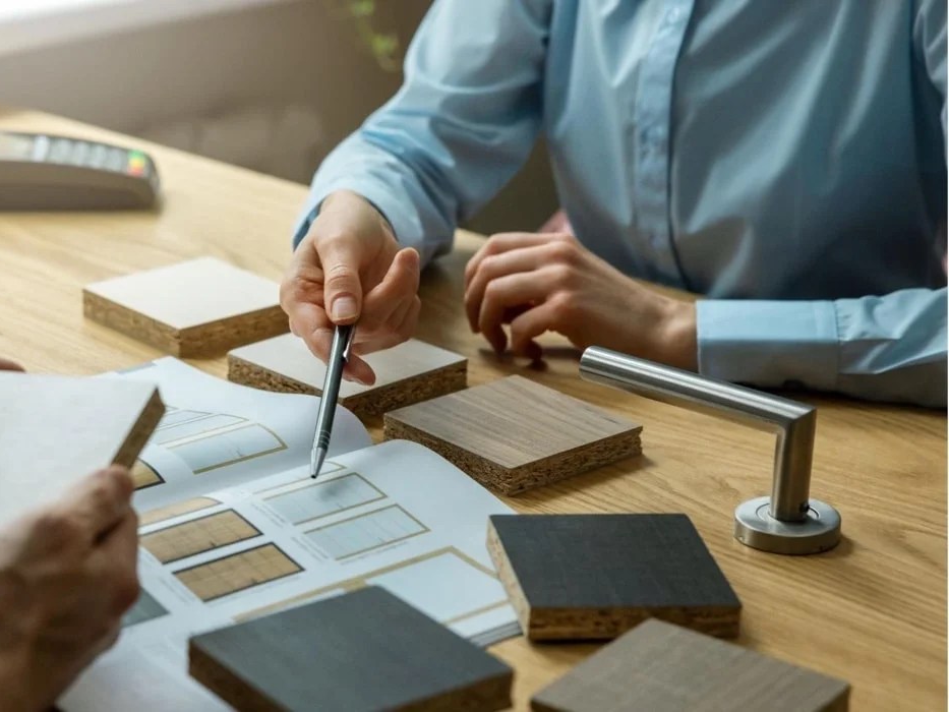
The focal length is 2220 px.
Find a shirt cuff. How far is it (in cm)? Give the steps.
Position in the image: (768, 342)
Endpoints: (698, 334), (838, 351)
Apparent size = sqrt((838 - 698)^2 + (351 - 334)^2) = 141 px
Physical size ≈ 7.6 cm
Depth = focal length * physical size / apparent size = 2220 * 7.6 / 141 = 119.7 cm
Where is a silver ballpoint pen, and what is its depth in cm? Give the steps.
Position in the image: (330, 397)
Endpoints: (312, 478), (345, 327)
Apparent size = sqrt((345 - 312)^2 + (478 - 327)^2) = 155 px
Physical size ≈ 7.5 cm
Depth = focal length * physical size / apparent size = 2220 * 7.5 / 155 = 107.4 cm
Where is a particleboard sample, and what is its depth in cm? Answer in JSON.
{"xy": [11, 454], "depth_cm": 92.6}
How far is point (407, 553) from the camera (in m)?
0.97
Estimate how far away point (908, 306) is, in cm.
120.5
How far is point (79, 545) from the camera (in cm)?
85.6
